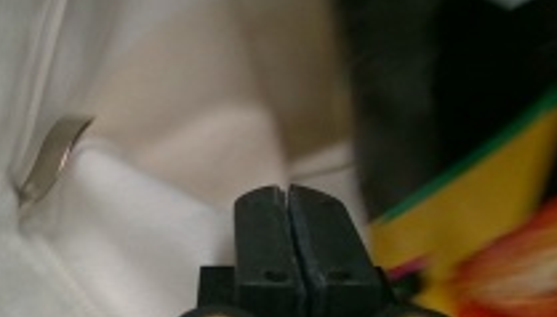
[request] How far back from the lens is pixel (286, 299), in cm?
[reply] about 7.7 centimeters
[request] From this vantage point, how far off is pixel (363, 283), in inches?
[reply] about 3.1 inches
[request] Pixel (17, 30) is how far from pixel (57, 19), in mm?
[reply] about 10 millimeters
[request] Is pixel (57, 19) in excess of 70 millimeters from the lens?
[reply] yes
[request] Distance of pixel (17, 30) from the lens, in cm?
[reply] about 13.2 centimeters
